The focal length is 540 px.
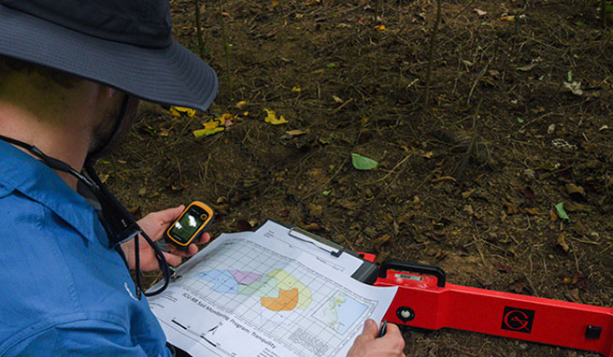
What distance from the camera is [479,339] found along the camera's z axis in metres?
2.33

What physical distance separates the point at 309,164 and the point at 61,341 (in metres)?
2.50

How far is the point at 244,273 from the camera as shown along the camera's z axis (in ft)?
6.01

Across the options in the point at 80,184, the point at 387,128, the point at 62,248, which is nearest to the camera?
the point at 62,248

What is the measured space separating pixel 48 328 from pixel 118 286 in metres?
0.23

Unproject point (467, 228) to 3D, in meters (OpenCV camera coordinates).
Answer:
(0.84, 0.26, 2.81)

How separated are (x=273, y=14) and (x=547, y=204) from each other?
3.11 metres

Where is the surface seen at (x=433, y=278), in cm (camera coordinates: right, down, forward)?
(51, 40, 218)

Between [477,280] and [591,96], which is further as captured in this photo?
[591,96]

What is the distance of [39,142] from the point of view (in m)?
1.13

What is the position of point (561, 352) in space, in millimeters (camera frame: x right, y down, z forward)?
(1066, 731, 2239)

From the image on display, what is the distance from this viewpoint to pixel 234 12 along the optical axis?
16.8 ft

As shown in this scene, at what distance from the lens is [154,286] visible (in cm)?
184

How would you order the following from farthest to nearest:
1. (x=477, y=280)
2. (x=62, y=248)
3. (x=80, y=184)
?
(x=477, y=280)
(x=80, y=184)
(x=62, y=248)

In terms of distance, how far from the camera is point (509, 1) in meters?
4.66

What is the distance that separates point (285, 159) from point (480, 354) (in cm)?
172

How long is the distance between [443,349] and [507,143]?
1471 millimetres

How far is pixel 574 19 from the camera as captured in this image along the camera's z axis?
4390 millimetres

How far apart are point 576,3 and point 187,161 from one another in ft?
11.2

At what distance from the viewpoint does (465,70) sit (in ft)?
12.8

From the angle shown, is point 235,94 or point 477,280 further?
point 235,94

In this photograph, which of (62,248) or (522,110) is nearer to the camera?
(62,248)

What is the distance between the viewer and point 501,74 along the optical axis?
3807mm
